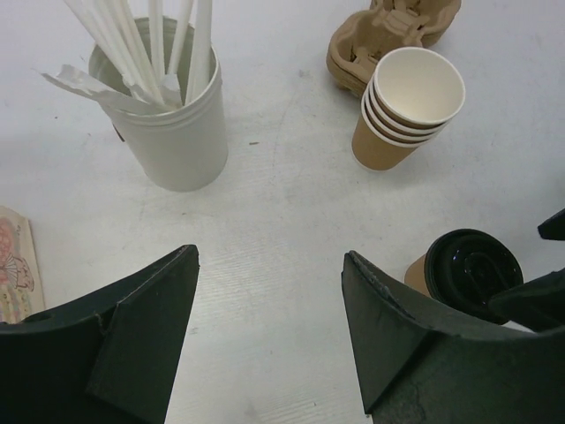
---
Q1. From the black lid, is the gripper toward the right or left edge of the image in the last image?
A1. left

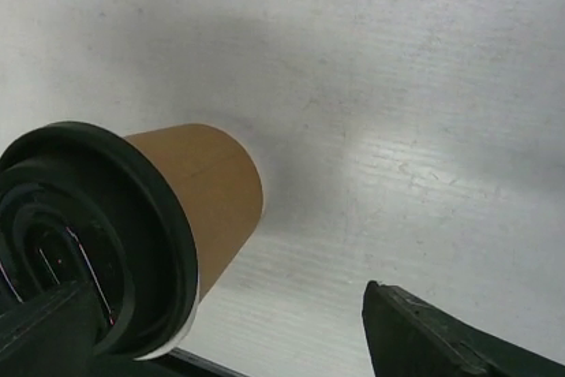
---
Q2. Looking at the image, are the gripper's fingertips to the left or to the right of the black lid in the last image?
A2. right

